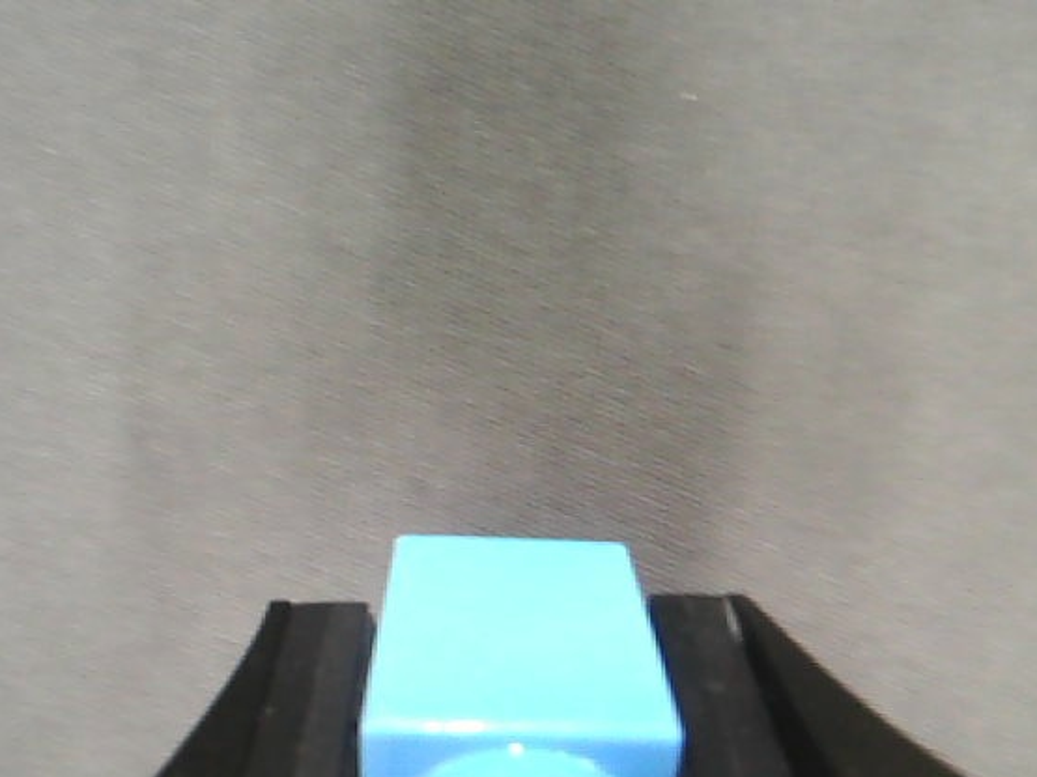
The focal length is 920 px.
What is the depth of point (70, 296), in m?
0.203
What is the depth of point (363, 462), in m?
0.206
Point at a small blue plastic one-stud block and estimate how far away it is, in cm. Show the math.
Pixel: (524, 733)
Edge pixels: (363, 716), (677, 716)
Size in pixels = 677 - 363 = 314 px
Actual size: about 2.8 cm
Depth = focal length * actual size / size in pixels = 920 * 2.8 / 314 = 8.2 cm
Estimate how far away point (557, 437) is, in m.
0.205
